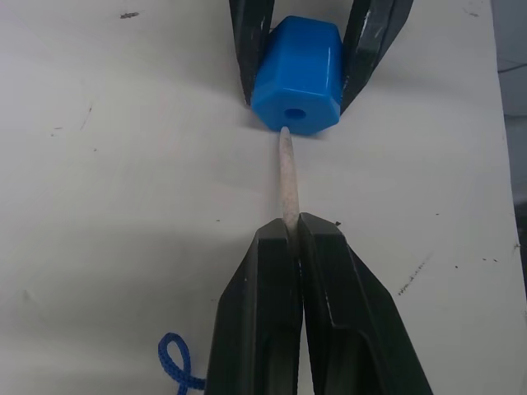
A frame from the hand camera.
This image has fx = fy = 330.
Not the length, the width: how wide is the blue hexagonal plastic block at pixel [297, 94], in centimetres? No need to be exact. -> 3
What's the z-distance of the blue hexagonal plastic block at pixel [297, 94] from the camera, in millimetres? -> 101
